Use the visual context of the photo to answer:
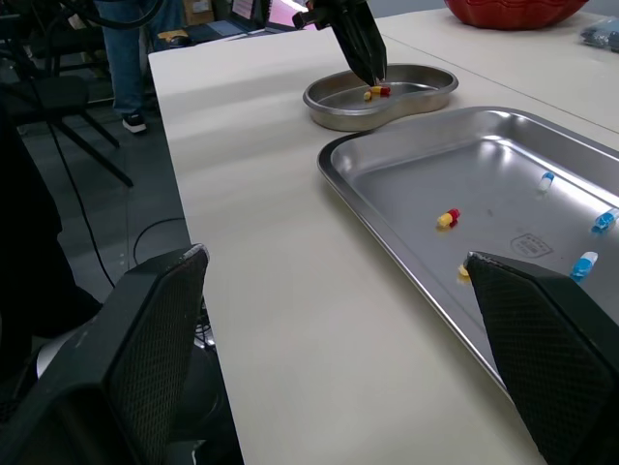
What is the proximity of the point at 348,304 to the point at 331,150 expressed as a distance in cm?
13.7

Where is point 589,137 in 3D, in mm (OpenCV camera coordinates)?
(272, -94, 364)

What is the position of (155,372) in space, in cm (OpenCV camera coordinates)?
(-2.8, 2.5, 6.8)

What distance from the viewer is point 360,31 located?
0.364 meters

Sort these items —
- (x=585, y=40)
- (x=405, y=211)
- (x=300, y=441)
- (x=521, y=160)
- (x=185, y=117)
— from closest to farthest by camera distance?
1. (x=300, y=441)
2. (x=405, y=211)
3. (x=521, y=160)
4. (x=185, y=117)
5. (x=585, y=40)

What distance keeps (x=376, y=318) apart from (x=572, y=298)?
0.495 feet

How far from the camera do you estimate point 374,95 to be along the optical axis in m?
0.453

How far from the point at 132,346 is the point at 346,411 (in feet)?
0.458

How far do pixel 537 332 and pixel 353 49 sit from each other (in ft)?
1.199

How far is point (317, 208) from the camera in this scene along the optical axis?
301 mm

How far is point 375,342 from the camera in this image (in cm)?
20.3

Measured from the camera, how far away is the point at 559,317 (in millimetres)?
66

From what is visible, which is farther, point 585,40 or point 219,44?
point 219,44

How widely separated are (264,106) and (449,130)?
23.3cm

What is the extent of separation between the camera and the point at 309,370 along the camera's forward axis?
0.635ft

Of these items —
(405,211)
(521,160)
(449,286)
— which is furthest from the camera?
(521,160)

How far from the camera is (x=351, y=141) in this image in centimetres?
31.7

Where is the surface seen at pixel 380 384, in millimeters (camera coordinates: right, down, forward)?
(34, 74, 185)

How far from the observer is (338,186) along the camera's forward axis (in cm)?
27.1

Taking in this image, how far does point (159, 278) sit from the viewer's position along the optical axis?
73mm

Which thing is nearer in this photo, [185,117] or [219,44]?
[185,117]

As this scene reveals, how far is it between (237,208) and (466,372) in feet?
0.667
